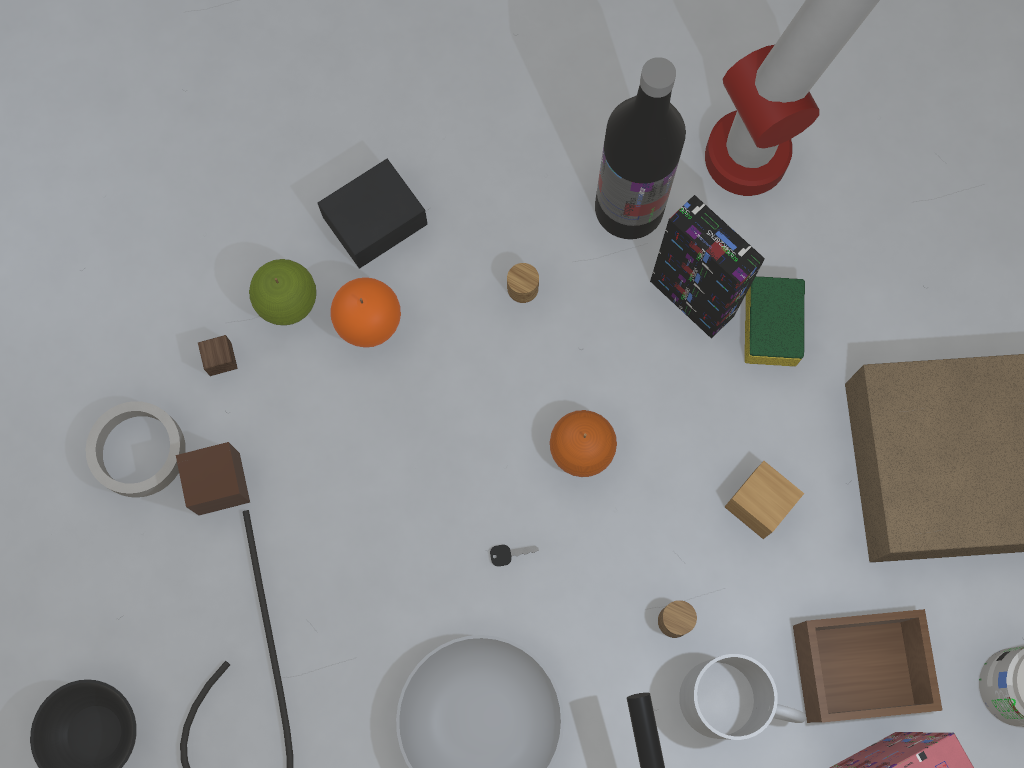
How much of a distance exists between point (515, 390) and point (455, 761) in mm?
380

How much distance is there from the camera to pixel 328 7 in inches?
58.40

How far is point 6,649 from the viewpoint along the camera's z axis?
1301 mm

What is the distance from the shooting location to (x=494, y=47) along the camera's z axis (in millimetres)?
1470

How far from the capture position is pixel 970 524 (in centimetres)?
125.2

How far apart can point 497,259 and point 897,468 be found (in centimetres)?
46.9

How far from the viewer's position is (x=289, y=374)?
4.503 feet

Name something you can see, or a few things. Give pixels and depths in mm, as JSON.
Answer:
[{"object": "box", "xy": [373, 213], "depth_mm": 1373}]

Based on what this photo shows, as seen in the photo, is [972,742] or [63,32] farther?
[63,32]

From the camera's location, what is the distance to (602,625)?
1305 millimetres

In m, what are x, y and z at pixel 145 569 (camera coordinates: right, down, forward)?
(-0.373, 0.189, 1.321)

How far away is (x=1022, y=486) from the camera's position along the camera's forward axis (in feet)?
4.14

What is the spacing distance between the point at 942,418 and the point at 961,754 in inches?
13.17

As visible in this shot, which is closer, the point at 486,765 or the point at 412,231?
the point at 486,765

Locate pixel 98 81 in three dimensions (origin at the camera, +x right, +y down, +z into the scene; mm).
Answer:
(-465, -340, 1460)

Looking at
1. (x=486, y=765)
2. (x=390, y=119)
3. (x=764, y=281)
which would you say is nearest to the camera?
(x=486, y=765)

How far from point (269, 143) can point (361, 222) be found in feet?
0.53

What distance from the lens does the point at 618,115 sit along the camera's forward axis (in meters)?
1.22
